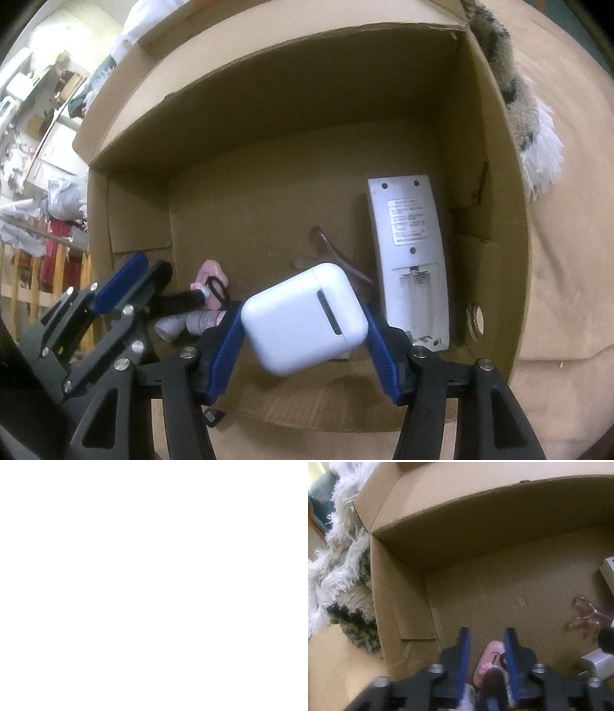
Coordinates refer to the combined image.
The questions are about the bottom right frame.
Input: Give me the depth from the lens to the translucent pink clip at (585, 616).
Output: Approximately 17.2 centimeters.
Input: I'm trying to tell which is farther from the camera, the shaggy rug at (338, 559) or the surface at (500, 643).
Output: The shaggy rug at (338, 559).
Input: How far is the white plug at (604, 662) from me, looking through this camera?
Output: Approximately 12.5 centimeters.
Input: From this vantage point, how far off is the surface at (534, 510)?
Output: Approximately 14.7 centimeters.
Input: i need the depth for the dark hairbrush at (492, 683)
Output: Approximately 15.0 centimeters.
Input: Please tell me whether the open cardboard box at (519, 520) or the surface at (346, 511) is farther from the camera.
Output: The surface at (346, 511).
